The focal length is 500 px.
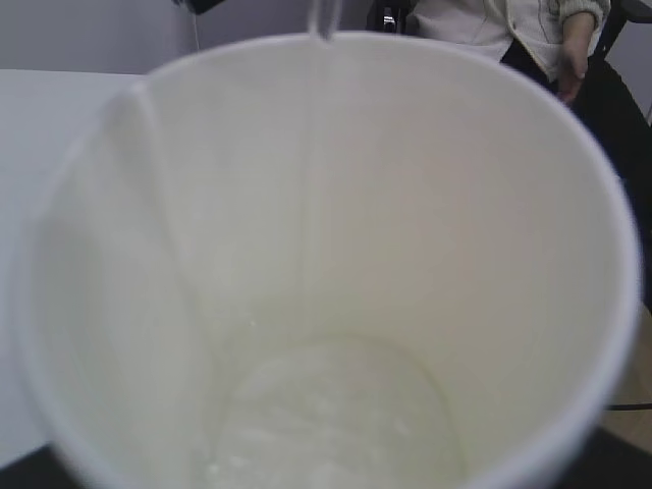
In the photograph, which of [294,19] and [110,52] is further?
[294,19]

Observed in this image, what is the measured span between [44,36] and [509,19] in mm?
871

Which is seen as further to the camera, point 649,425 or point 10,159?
point 649,425

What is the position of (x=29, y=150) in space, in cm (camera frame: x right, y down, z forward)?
(-26.2, -6.8, 44.7)

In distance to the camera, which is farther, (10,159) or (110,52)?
(110,52)

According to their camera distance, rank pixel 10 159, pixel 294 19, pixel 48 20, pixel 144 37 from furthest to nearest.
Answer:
1. pixel 294 19
2. pixel 144 37
3. pixel 48 20
4. pixel 10 159

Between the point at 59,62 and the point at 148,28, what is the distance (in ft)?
0.984

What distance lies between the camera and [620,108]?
1076 mm

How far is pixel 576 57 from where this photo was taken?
1042 millimetres

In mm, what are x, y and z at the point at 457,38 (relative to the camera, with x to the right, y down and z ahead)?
(280, -404, 1073)

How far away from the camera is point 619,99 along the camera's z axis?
107.8 cm

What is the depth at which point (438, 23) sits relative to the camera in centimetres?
108.0

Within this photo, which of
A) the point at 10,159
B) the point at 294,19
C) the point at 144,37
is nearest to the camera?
the point at 10,159

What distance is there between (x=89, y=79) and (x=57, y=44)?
0.276 meters

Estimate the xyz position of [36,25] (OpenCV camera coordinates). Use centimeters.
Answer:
(-40.9, -28.5, 71.3)

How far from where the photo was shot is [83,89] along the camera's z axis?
54.4 cm

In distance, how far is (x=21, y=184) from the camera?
15.95 inches

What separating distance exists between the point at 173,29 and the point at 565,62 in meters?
0.863

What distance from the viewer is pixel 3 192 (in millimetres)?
397

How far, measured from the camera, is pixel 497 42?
3.544 ft

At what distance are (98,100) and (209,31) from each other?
2.852ft

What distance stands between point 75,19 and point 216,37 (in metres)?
0.560

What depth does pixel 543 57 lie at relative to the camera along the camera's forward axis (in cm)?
110.5
